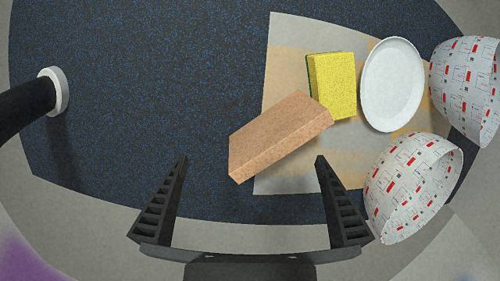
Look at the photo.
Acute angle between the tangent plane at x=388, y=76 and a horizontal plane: 0°
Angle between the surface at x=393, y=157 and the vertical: 13°
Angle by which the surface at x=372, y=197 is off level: 80°
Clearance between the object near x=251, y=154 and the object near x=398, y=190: 18.9 centimeters
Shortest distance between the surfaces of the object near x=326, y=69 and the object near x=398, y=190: 12.7 centimeters
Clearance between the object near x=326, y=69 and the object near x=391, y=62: 1.6 centimeters
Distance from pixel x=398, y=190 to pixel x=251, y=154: 24.9 centimeters
